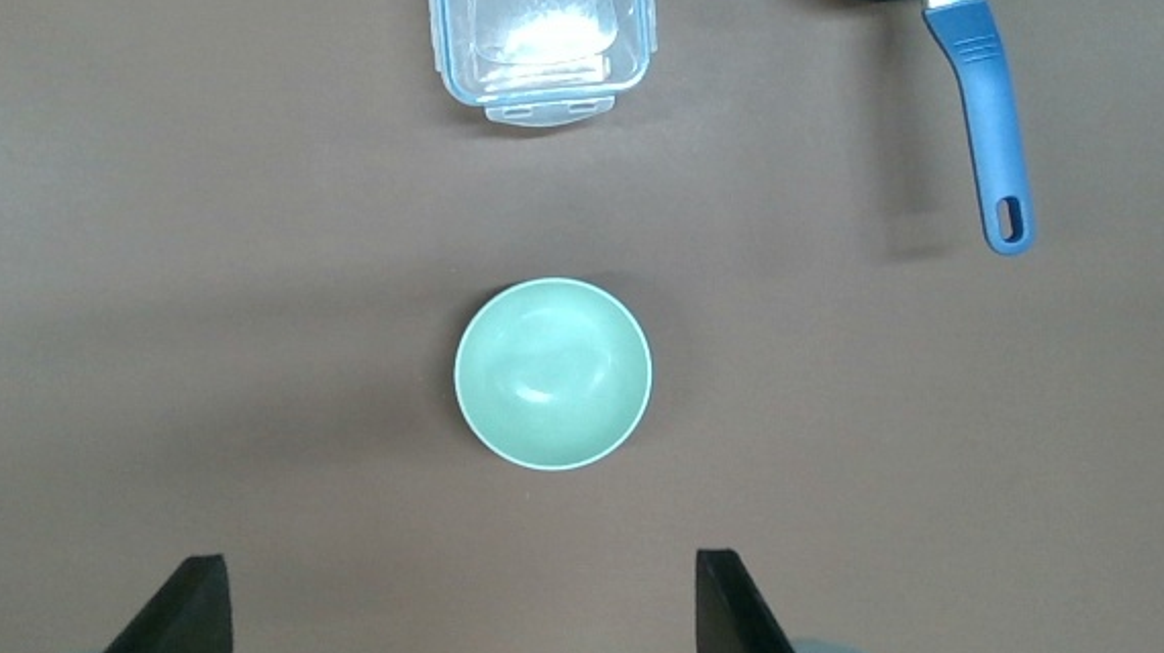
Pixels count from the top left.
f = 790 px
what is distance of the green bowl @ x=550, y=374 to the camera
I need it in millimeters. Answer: 581 millimeters
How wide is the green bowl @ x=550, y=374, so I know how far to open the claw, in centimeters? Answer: 13.7 centimeters
